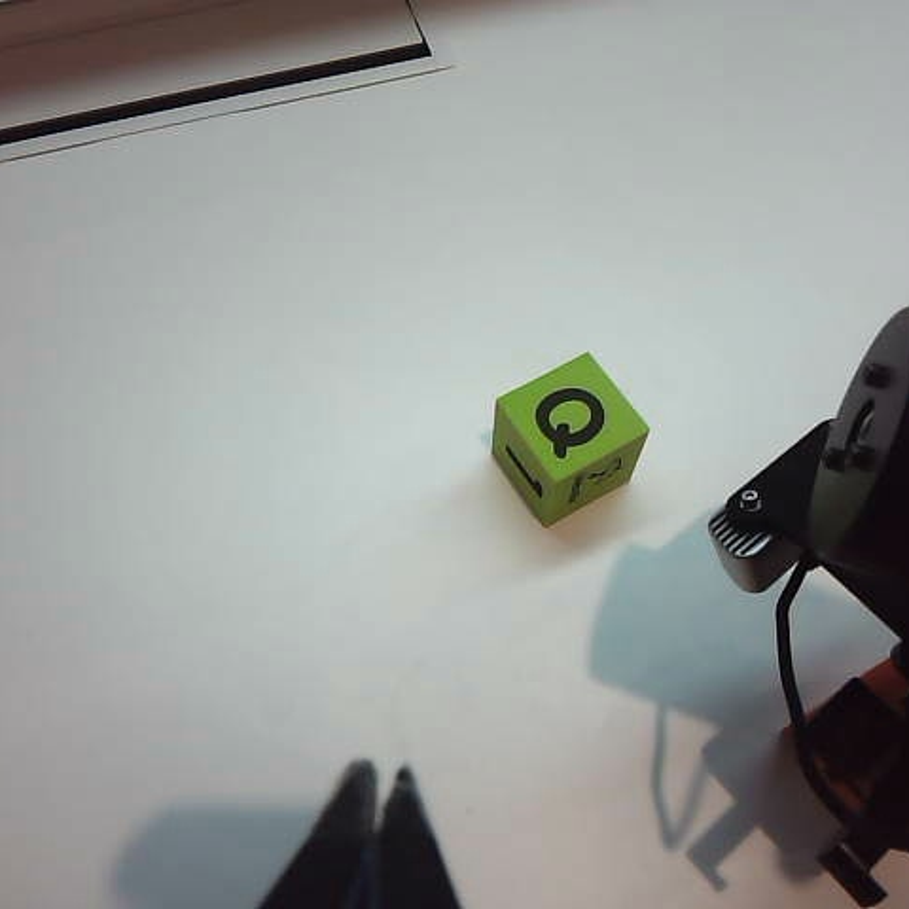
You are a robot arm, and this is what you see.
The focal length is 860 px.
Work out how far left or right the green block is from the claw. For the green block: 5.4 centimetres to the right.
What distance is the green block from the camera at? It's about 38.8 centimetres away.
